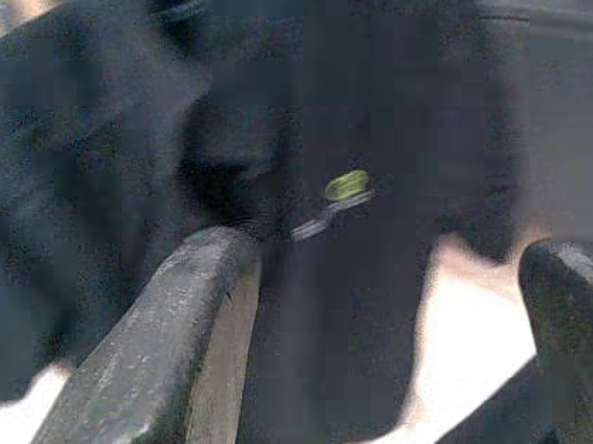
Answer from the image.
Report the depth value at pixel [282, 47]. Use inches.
Pixel [282, 47] sits about 13.1 inches away.
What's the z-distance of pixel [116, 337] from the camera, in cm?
I'd estimate 7.0 centimetres.
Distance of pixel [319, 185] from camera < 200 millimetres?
nope
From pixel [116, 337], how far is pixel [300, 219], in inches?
I get 13.6 inches.
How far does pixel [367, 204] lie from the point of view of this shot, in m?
I'd estimate 0.447 metres.
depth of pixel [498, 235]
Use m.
Approximately 0.476 metres.
